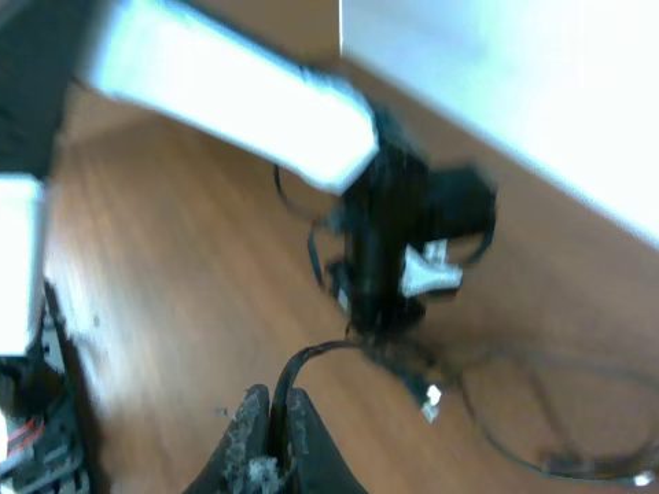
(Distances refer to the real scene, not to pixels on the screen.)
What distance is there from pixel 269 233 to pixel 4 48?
492 mm

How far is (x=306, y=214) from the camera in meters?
0.700

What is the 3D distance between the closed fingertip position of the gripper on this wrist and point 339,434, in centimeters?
40.8

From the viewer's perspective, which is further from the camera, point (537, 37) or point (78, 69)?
point (537, 37)

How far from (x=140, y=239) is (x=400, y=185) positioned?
0.487 metres

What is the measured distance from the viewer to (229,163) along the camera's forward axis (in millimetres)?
797

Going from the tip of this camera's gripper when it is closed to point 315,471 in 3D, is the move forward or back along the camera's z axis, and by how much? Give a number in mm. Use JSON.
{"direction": "back", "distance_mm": 35}

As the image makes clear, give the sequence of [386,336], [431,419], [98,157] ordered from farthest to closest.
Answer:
[98,157]
[431,419]
[386,336]

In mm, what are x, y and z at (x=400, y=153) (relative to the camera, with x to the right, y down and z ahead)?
(48, -65, 313)

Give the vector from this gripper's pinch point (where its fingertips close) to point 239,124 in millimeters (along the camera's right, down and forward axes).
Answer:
(-44, -109, 170)

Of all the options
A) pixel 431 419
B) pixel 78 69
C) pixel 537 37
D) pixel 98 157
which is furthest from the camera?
pixel 98 157

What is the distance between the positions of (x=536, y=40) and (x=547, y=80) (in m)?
0.058

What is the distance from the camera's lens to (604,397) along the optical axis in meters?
0.497

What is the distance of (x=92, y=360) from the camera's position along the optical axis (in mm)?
524

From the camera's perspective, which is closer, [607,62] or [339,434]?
[339,434]

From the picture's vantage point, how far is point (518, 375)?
0.514 m

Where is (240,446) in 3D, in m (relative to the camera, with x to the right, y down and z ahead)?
(-0.013, 0.030, 0.065)

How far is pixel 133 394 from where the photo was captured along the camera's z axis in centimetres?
49.5

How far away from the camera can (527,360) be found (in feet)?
1.726

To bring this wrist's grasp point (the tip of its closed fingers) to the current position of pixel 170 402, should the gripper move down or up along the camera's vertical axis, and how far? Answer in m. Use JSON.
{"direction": "down", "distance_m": 0.143}

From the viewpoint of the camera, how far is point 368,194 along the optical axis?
325 millimetres

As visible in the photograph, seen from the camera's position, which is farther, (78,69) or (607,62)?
(607,62)

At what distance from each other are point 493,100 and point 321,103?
580mm

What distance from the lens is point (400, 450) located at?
0.457 metres

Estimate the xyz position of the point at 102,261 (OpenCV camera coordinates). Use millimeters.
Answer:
(-342, 22, 638)

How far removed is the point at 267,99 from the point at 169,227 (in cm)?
47.9

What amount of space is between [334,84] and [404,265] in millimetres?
180
